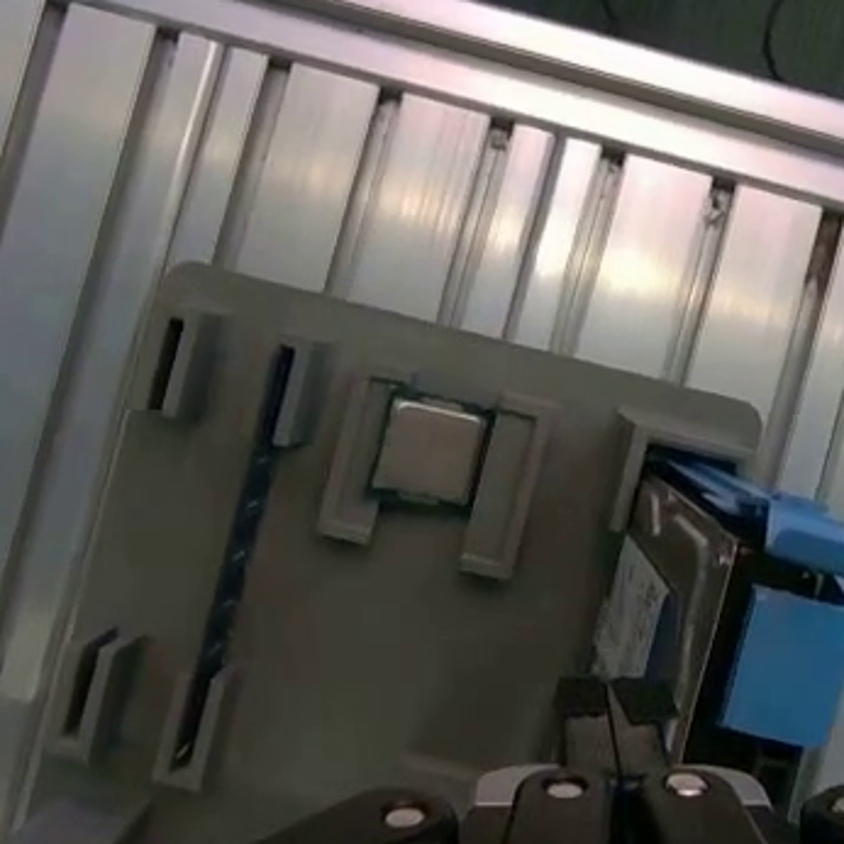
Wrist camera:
Q: To move the view from the disk at [659, 589] over to the square chip at [428, 445], should the frame pan left or right? Answer in JSON.
A: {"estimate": "left"}
Q: After exchanging the two side halves of this picture, would the left half contain the disk at [659, 589]? Answer in JSON.
A: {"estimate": "yes"}
Q: Once the picture is rotated 180 degrees, which would have the larger top-origin y pixel value, the disk at [659, 589] or the square chip at [428, 445]? Answer in JSON.
A: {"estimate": "the square chip"}
